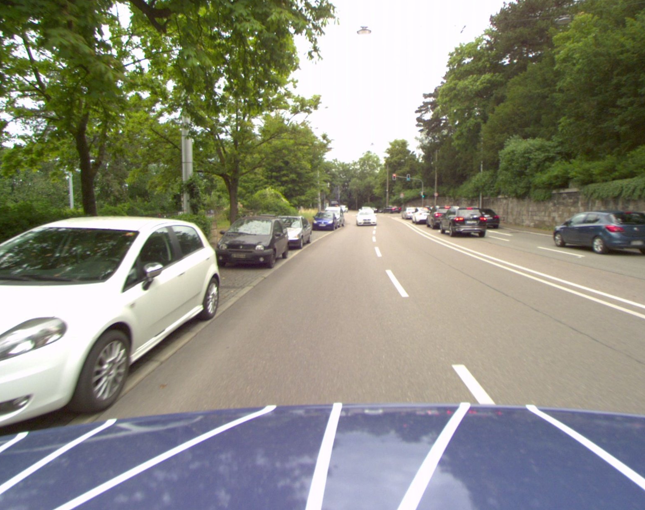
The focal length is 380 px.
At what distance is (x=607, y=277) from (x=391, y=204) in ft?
229

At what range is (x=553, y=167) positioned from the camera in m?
23.1

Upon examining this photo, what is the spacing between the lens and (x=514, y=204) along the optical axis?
28.8 metres

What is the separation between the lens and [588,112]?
18437 millimetres

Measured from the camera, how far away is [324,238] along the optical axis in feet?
74.2

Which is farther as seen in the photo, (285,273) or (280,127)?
(280,127)

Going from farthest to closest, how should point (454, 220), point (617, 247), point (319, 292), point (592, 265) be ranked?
1. point (454, 220)
2. point (617, 247)
3. point (592, 265)
4. point (319, 292)

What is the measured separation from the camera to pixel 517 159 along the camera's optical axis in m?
25.5

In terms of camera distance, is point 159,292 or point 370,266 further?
point 370,266

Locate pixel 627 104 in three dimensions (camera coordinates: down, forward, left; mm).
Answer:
(-6145, 14359, -12527)

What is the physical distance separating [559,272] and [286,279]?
6.93 metres

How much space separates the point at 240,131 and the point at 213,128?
125 cm

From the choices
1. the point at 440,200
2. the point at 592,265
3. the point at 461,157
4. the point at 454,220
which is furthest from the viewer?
the point at 440,200

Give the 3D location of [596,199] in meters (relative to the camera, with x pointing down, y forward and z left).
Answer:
(-2.71, 17.52, -13.32)

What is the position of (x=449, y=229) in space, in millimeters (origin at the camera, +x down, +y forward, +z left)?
(-1462, 20665, -7117)

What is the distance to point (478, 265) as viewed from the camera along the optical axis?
10804 millimetres

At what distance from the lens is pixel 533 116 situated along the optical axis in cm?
2641

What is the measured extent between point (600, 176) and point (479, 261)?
1060 cm

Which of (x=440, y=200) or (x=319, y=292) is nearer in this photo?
(x=319, y=292)

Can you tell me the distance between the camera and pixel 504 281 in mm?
8366

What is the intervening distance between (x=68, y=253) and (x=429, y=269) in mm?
8531

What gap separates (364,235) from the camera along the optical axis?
24.1 m

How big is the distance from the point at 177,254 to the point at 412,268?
746 cm
